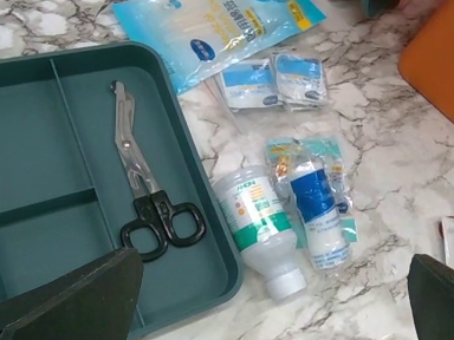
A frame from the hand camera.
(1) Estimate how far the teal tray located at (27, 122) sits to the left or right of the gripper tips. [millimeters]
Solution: left: 187 mm
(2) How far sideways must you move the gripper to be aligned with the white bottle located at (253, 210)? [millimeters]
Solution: left: 19 mm
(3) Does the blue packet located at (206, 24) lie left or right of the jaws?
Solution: left
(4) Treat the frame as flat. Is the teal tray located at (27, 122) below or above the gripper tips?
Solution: above
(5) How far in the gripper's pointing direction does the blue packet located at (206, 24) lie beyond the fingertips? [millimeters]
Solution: around 315 mm
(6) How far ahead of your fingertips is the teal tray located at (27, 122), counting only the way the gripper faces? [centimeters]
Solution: around 18.6 cm
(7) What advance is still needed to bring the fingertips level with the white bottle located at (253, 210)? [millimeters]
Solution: around 133 mm
